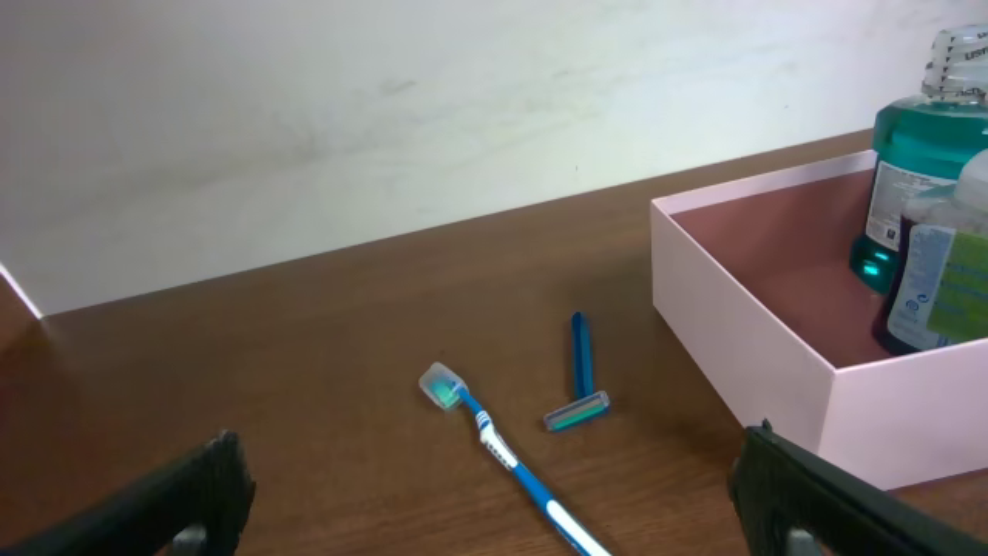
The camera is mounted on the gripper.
To blur out the bottle at (931, 125) for privacy, which half of the image can stay sharp, right or left?
=> left
After rotating the image a quarter turn to the right, would the bottle at (931, 125) sit below or above the blue toothbrush at (443, 386)?
=> below
